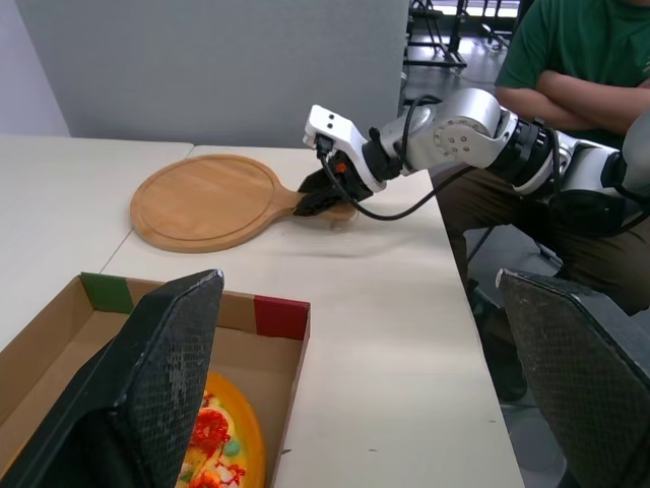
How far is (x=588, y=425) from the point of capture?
0.227 feet

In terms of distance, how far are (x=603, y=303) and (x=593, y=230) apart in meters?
0.36

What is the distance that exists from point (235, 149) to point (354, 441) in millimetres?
528

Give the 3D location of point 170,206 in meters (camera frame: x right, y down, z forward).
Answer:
(-0.202, -0.050, 0.515)

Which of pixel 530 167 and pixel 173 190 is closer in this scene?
pixel 530 167

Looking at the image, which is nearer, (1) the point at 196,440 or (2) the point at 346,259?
(1) the point at 196,440

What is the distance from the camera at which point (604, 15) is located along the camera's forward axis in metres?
0.88

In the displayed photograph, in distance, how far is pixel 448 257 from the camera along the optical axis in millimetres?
458

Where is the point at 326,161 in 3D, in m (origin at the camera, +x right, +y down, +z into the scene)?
(0.000, -0.089, 0.424)

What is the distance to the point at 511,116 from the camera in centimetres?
36.8

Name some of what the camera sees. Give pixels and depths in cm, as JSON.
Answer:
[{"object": "green shirt", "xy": [578, 41], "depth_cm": 90.5}]

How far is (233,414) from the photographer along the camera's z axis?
289 millimetres

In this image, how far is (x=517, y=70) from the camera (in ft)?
3.24

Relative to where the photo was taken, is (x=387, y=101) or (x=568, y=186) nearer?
(x=568, y=186)

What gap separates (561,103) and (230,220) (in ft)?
2.90

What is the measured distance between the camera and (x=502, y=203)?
3.509ft

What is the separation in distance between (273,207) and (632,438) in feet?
1.54

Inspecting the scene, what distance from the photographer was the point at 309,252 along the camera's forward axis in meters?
0.46
